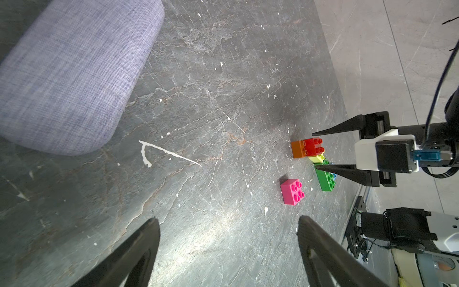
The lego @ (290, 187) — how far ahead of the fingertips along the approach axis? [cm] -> 13.8
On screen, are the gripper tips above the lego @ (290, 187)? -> no
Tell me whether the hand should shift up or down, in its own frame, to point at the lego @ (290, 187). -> down
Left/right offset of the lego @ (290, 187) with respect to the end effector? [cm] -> 10.2 to the right
